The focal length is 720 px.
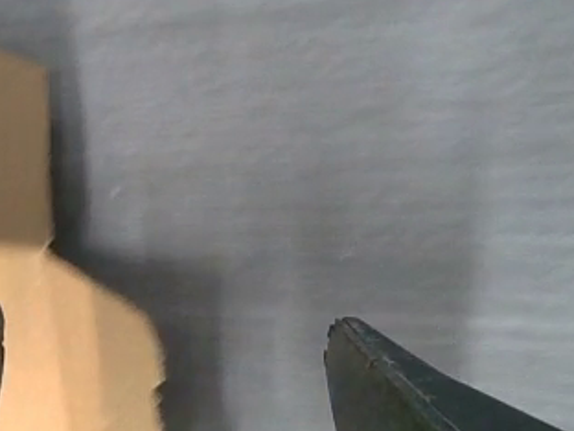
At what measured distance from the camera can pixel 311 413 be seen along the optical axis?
0.650 ft

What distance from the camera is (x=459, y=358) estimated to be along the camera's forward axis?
188 mm

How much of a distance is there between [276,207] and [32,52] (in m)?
0.091

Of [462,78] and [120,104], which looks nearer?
[462,78]

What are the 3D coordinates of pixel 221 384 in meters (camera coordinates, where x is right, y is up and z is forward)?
(-0.019, -0.048, 0.204)

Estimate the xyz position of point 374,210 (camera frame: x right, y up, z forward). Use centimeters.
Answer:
(2.2, 0.1, 19.2)

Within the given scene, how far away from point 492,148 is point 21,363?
0.142m

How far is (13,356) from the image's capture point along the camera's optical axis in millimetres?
204

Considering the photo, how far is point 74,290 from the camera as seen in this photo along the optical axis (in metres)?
0.193

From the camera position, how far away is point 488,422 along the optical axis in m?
0.092

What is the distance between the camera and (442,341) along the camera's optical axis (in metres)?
0.189

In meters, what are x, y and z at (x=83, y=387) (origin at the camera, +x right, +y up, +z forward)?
(-0.056, -0.048, 0.193)

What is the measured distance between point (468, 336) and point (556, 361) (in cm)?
2.1

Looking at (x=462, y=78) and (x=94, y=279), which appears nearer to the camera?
(x=462, y=78)

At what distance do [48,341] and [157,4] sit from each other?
101mm

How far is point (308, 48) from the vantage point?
0.194 metres

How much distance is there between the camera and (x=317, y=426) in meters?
0.198

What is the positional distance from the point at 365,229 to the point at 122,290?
0.074m

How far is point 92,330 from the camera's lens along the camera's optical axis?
0.192 m

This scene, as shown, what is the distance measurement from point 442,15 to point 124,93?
89 mm
